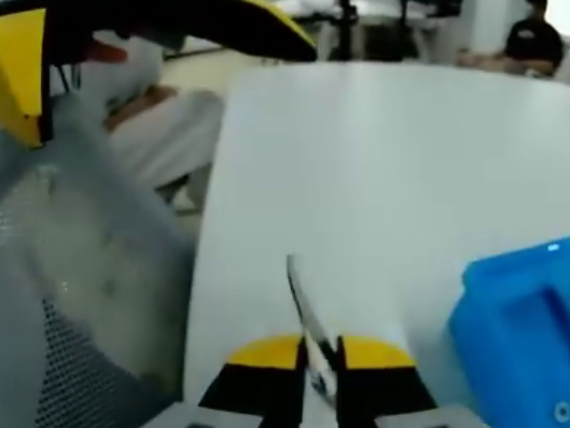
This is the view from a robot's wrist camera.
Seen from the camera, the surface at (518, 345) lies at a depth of 151 millimetres.
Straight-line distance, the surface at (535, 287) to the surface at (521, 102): 510 millimetres.
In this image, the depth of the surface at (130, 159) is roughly 754 millimetres.
